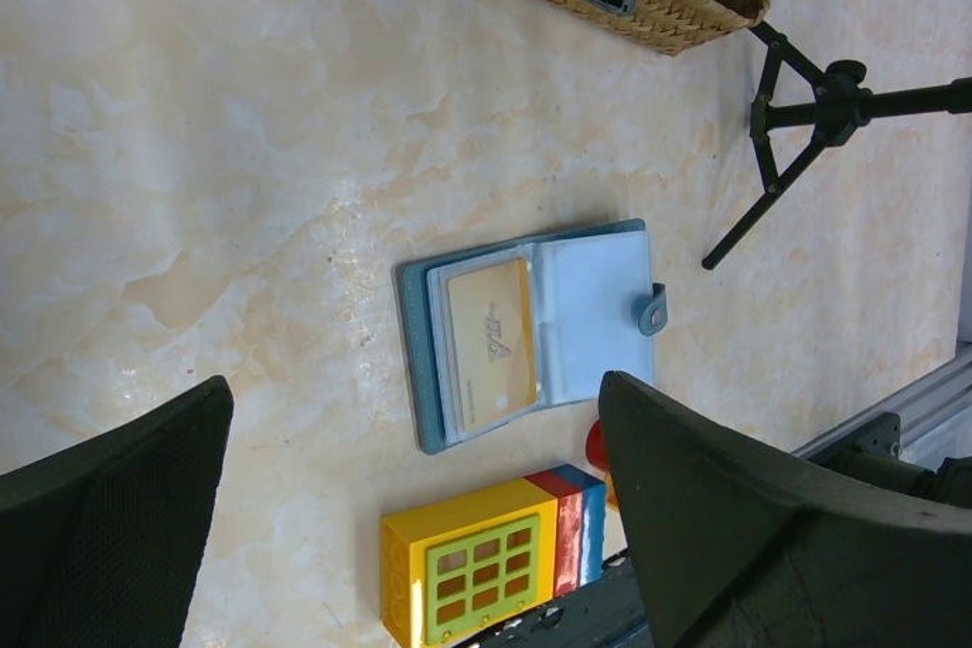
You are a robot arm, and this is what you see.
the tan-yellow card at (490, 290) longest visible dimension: 8 cm
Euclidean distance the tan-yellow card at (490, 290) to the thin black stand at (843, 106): 25 cm
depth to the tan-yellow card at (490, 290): 32 cm
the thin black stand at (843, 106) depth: 37 cm
